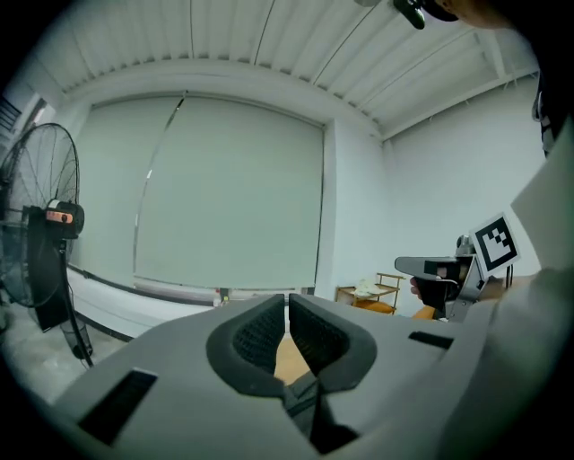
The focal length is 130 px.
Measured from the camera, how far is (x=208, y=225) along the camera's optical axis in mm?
1182

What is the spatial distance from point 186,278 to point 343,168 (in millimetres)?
2080

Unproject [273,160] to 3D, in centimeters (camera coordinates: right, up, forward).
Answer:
(-16.3, 77.7, 144.3)

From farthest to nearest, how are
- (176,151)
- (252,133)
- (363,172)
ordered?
(363,172) > (252,133) > (176,151)

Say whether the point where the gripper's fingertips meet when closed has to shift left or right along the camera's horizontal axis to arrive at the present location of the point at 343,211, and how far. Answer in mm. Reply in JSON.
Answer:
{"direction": "right", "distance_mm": 609}

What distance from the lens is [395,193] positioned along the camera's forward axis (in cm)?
181.6

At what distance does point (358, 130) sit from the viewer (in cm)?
173.7

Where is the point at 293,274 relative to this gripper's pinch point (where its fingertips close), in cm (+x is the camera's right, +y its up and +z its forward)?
(6.0, -44.9, 134.2)

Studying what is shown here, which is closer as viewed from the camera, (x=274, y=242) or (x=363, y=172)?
(x=274, y=242)

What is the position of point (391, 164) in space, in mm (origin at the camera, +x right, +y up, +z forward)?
(1755, 1081, 1845)

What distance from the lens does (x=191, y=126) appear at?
44.28 inches

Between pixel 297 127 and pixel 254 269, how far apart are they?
6.129 ft

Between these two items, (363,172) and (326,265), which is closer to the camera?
(326,265)

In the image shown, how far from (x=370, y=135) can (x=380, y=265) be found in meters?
2.13

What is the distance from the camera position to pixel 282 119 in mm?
1521

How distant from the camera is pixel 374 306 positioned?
3.847 feet

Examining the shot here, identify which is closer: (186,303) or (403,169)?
(186,303)

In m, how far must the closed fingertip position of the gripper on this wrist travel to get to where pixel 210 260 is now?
1.31

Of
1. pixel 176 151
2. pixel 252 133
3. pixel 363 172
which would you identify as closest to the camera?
pixel 176 151

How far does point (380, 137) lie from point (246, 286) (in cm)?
307.2

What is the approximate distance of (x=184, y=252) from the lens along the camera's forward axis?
42.85 inches

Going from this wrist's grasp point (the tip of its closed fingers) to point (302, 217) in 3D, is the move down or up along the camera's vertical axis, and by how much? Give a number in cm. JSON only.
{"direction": "up", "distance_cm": 17.8}

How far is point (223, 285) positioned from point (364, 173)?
2177mm

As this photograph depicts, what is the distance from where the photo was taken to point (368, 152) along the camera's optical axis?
176.0 cm

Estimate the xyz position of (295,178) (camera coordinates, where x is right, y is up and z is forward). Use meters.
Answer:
(0.093, 0.589, 1.528)

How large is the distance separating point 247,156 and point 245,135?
294 millimetres

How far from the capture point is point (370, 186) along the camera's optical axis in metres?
1.69
